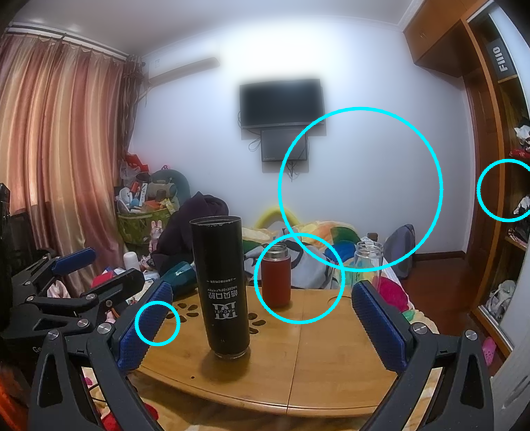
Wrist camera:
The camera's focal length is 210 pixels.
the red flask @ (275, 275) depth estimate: 40 cm
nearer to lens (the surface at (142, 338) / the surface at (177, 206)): The surface at (142, 338)
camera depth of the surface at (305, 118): 167 cm
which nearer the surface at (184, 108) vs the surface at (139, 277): The surface at (139, 277)
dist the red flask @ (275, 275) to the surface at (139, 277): 30 cm
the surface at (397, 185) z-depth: 168 cm
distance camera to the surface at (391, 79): 147 cm
